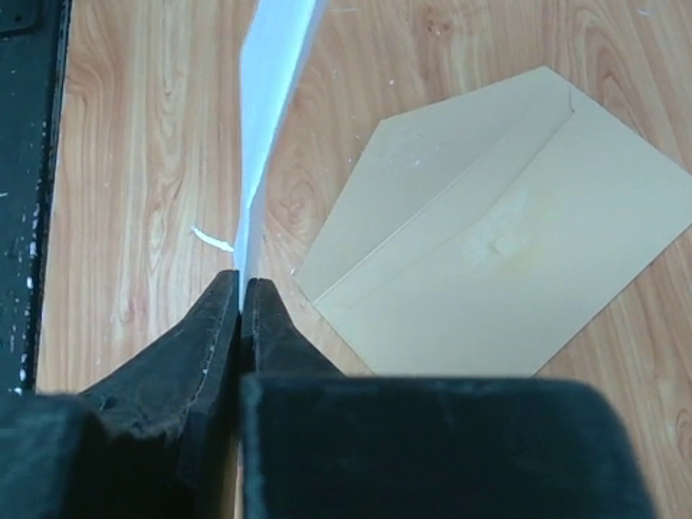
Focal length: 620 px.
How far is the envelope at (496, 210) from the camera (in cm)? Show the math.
Actual size ≈ 21.9 cm
Opposite edges: (353, 348), (604, 108)
Size in pixels = √((604 - 353)² + (348 - 108)²) = 347 px
Depth = focal length × actual size / size in pixels = 620 × 21.9 / 347 = 39.1 cm
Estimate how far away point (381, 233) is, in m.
0.38
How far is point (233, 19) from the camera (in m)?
0.46
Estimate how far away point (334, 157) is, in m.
0.40
